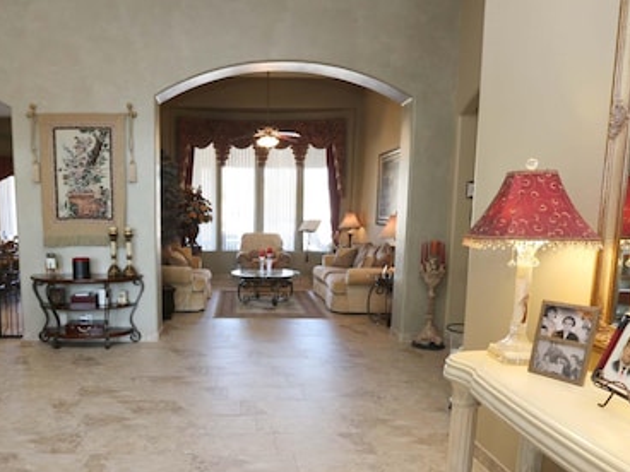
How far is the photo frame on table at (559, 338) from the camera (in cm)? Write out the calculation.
Edges: (572, 304), (554, 379)
Actual span ~ 27.5 cm
Apparent span = sqrt((572 - 554)**2 + (379 - 304)**2) = 77 px
Focal length ~ 540 px
Depth = focal length * actual span / apparent span = 540 * 27.5 / 77 = 192.9 cm
